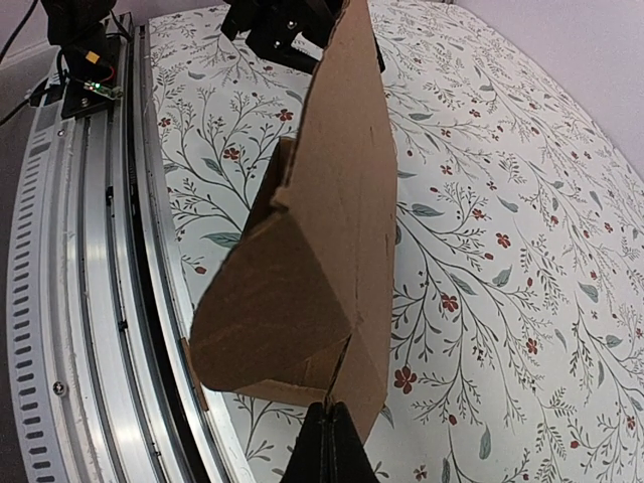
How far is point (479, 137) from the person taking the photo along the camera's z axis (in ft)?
1.236

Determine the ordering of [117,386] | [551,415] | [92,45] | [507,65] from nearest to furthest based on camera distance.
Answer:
[117,386]
[551,415]
[92,45]
[507,65]

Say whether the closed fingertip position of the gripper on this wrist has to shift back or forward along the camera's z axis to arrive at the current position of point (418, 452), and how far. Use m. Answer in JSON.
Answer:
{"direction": "forward", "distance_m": 0.105}

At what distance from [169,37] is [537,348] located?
60.0cm

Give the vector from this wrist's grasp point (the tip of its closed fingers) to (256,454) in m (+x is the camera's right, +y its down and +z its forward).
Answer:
(-0.044, 0.085, 0.094)

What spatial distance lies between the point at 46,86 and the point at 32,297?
0.339 metres

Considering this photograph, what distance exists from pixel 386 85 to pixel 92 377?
0.438 metres

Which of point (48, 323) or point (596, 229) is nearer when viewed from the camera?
point (48, 323)

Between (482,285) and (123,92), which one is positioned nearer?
(482,285)

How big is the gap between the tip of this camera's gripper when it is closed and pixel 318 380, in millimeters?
113

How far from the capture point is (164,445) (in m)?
0.180

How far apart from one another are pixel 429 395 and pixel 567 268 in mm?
210

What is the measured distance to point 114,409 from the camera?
18.4 cm

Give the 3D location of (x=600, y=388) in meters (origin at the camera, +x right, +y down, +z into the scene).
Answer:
(0.262, 0.142, 0.230)

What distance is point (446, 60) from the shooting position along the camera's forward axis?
1.551ft

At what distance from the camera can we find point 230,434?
0.192m

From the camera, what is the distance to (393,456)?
0.643 ft

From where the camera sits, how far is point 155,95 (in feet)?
1.129

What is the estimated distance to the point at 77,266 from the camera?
0.230 meters

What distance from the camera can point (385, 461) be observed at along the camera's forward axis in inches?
7.62

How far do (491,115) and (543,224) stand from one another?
17.8 centimetres

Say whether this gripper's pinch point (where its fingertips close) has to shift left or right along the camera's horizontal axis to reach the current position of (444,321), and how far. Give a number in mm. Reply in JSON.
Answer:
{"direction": "right", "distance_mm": 93}

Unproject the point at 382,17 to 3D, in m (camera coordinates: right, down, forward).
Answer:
(0.108, -0.405, 0.531)

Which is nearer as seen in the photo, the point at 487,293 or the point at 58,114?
the point at 487,293

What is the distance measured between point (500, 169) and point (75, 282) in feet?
1.430

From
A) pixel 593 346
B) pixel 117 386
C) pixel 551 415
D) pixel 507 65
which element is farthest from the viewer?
pixel 507 65

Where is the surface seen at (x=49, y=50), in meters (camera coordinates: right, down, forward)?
(-0.463, -0.319, 0.389)
